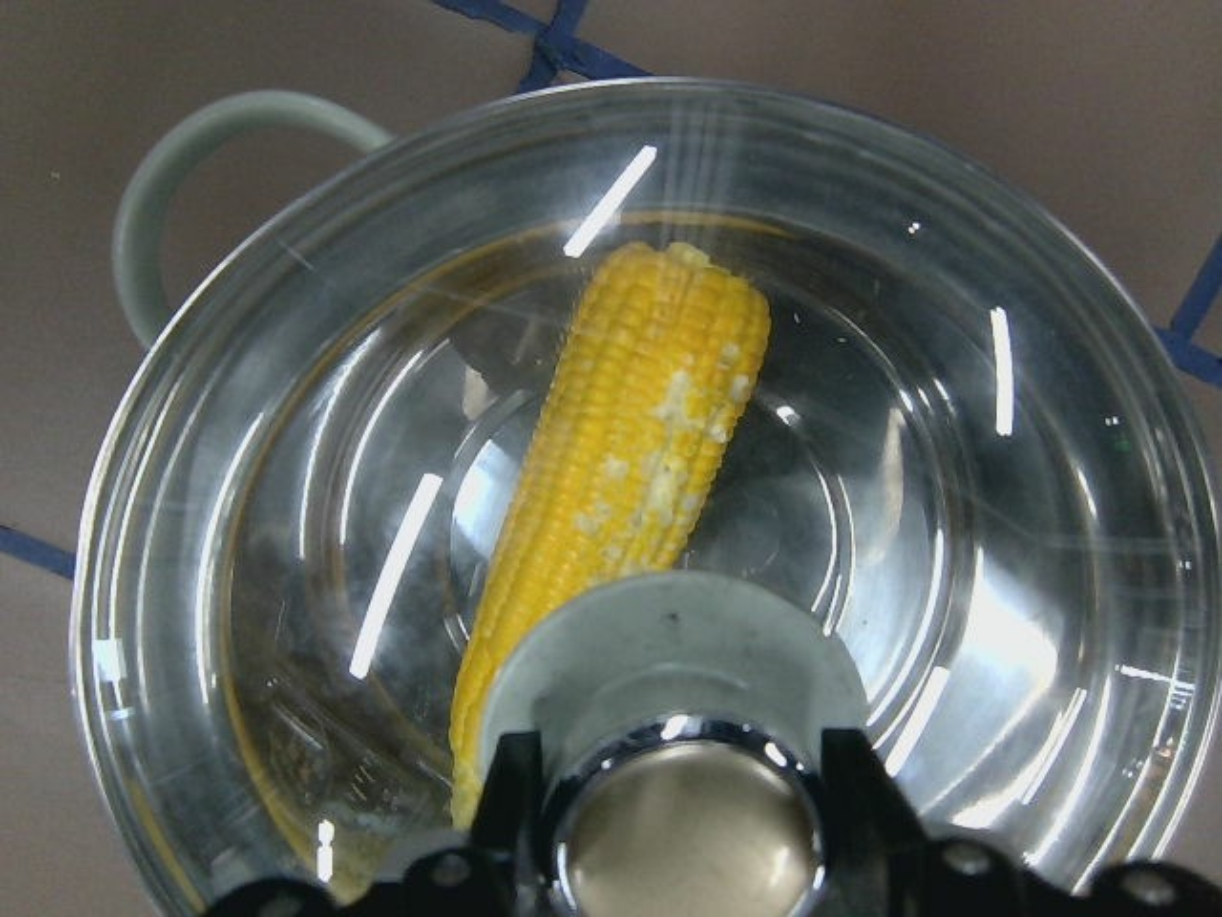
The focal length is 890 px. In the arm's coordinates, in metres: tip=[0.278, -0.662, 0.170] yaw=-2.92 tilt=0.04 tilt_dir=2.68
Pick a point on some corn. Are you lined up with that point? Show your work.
Corn: at (669, 335)
Where the gripper would land: (680, 778)
Offset right in the picture: about 0.005 m
Offset up in the picture: about 0.079 m
Picture right, in the arm's axes = (cos(yaw), sin(yaw)) = (cos(-2.92), sin(-2.92)) = (-0.976, -0.220)
Picture up, in the arm's axes = (-sin(yaw), cos(yaw)) = (0.220, -0.976)
Move = offset right * picture right + offset up * picture up = 0.005 * (-0.976, -0.220) + 0.079 * (0.220, -0.976) = (0.013, -0.078) m
Target = tip + move = (0.278, -0.662) + (0.013, -0.078) = (0.291, -0.740) m
Length of the move = sqrt(0.013^2 + (-0.078)^2) = 0.079 m
Lined up (within 0.02 m)? 0.079 >= 0.02, so no
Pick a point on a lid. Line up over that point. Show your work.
Lid: at (965, 476)
Where the gripper would land: (680, 778)
Offset right in the picture: about 0.084 m
Offset up in the picture: about 0.040 m
Picture right, in the arm's axes = (cos(yaw), sin(yaw)) = (cos(-2.92), sin(-2.92)) = (-0.976, -0.220)
Picture up, in the arm's axes = (-sin(yaw), cos(yaw)) = (0.220, -0.976)
Move = offset right * picture right + offset up * picture up = 0.084 * (-0.976, -0.220) + 0.040 * (0.220, -0.976) = (-0.073, -0.058) m
Target = tip + move = (0.278, -0.662) + (-0.073, -0.058) = (0.205, -0.720) m
Length of the move = sqrt((-0.073)^2 + (-0.058)^2) = 0.093 m
Lined up already (within 0.02 m)? 0.093 >= 0.02, so no
